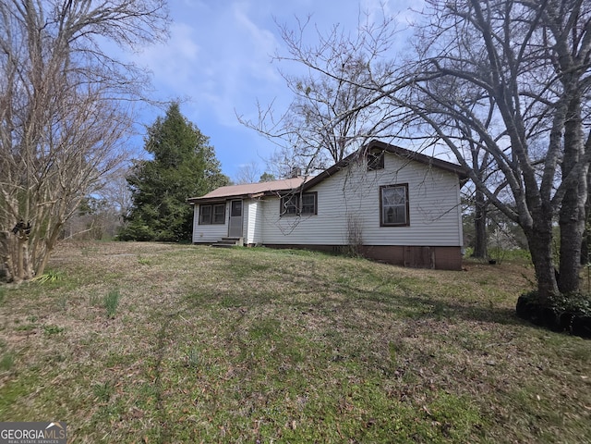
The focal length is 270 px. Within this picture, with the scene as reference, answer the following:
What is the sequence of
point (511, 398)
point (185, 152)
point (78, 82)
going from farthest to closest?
point (185, 152) → point (78, 82) → point (511, 398)

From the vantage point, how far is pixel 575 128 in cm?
432

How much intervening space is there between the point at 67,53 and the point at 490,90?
8.31 metres

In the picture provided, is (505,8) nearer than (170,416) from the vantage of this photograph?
No

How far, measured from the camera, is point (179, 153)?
20078mm

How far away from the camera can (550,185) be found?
4129 mm

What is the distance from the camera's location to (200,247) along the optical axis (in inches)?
463

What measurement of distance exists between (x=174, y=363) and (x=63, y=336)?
150cm

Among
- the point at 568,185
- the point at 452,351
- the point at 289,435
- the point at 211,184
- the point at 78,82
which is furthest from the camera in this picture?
the point at 211,184

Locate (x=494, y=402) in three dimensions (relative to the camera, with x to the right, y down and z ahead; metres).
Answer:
(1.67, 1.52, 2.27)

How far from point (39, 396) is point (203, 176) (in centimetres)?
2154

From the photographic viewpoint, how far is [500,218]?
15.1 m

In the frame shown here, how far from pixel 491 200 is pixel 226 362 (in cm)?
462

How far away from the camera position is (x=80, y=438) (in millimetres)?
1815

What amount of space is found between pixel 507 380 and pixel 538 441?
735 millimetres

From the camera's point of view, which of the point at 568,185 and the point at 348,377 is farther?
the point at 568,185

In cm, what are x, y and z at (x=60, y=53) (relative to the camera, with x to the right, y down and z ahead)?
(-447, -320, 512)

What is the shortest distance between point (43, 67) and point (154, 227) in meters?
14.8

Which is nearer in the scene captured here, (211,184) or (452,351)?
(452,351)

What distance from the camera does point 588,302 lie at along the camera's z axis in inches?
143

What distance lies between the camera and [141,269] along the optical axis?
245 inches

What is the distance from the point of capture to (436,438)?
6.29 ft

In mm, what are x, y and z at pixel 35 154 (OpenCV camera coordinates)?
(-4484, -1155, 4645)
